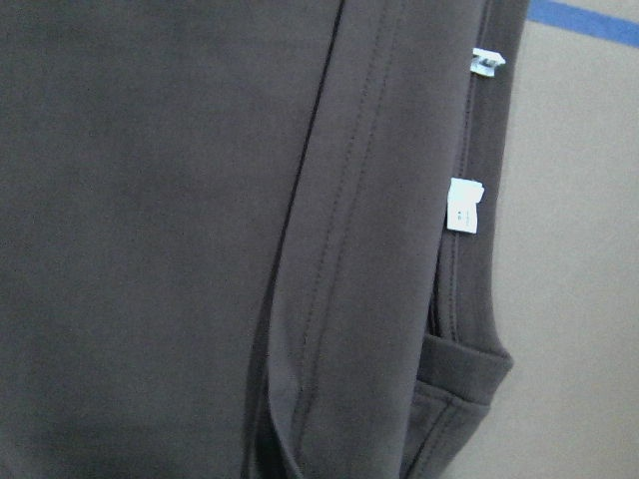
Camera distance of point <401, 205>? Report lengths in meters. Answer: Close to 0.161 m.
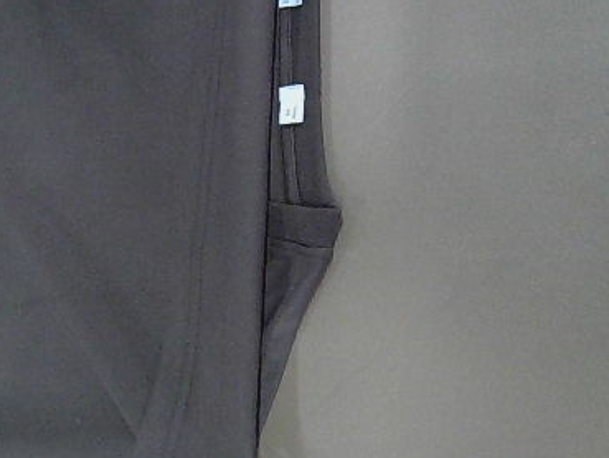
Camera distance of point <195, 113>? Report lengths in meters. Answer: Close to 0.395 m.
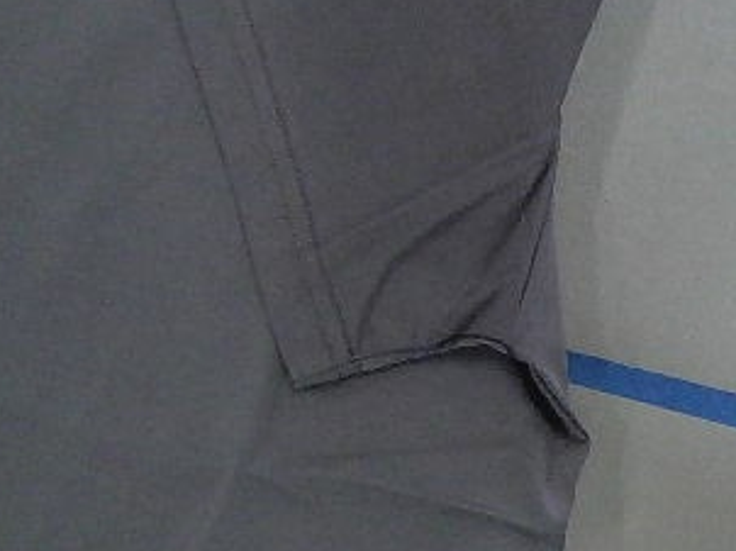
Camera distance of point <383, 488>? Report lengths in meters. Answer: Close to 0.352 m.
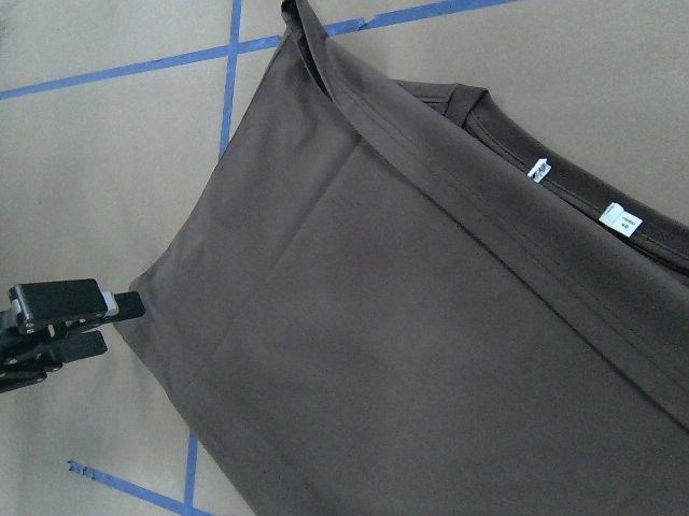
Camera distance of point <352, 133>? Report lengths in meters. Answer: Close to 0.369 m.
